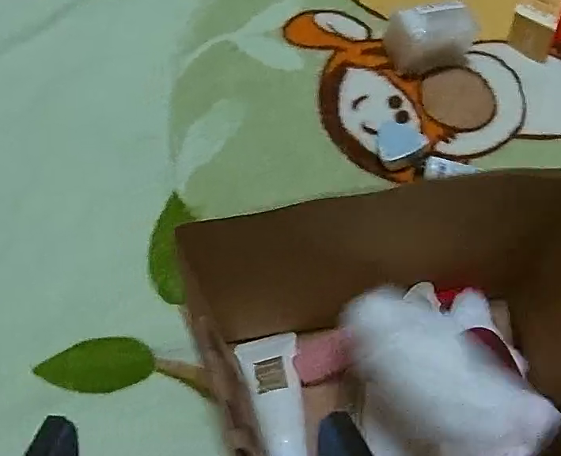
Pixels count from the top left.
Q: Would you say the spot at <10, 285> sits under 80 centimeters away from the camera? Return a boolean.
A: True
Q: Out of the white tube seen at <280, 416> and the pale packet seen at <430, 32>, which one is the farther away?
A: The pale packet.
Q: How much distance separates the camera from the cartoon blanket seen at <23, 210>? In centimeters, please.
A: Roughly 37.7 centimeters.
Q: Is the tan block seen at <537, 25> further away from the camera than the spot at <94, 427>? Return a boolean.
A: True
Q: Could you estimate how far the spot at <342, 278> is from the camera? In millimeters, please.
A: Roughly 273 millimeters.
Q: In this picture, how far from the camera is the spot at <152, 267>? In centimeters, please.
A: Roughly 36.0 centimeters.
